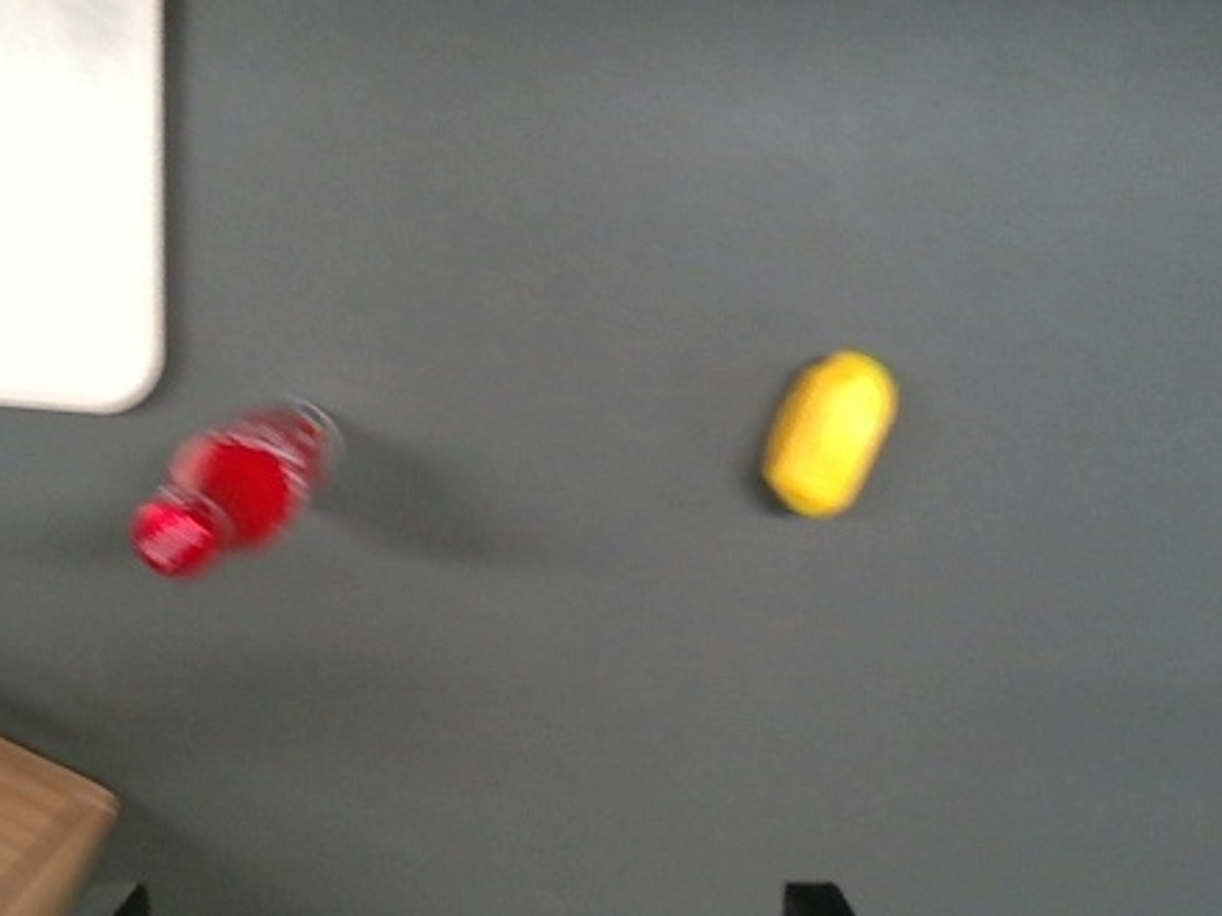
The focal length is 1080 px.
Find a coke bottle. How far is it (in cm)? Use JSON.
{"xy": [226, 491], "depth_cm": 42.2}
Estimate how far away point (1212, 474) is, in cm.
55.8
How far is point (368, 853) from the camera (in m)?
0.615
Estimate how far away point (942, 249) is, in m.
0.529
